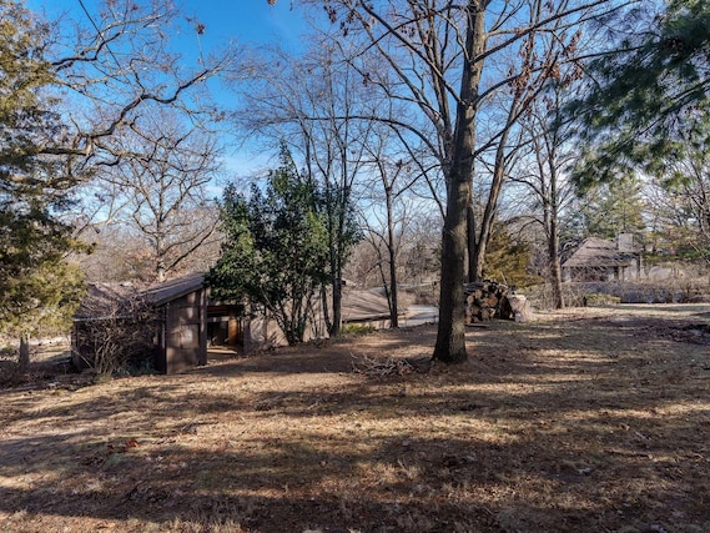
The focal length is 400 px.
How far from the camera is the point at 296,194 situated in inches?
384

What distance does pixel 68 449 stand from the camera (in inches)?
146

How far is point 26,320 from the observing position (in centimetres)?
631

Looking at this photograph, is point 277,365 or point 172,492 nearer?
point 172,492

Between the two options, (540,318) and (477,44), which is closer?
(477,44)

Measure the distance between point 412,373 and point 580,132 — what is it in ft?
11.8

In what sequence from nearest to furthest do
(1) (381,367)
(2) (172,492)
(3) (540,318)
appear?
(2) (172,492) → (1) (381,367) → (3) (540,318)

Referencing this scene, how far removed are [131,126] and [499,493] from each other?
1023cm

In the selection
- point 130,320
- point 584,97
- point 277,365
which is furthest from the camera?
point 130,320

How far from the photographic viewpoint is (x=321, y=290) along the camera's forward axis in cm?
1103

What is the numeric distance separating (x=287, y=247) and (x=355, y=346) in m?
2.99

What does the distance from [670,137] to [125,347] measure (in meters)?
10.8

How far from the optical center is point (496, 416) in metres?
3.90

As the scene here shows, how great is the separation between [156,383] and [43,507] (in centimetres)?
379

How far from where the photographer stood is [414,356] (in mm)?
6602

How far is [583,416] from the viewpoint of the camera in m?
3.81

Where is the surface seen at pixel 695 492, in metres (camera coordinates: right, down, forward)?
(1.99, 1.32, 2.45)

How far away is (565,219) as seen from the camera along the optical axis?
73.9ft

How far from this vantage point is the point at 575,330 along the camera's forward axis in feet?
29.1

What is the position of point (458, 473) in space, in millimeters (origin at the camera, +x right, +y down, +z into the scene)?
(715, 1440, 2841)

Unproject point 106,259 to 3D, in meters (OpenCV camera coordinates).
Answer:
(-15.63, -0.47, 24.80)

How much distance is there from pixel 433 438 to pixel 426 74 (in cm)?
1041
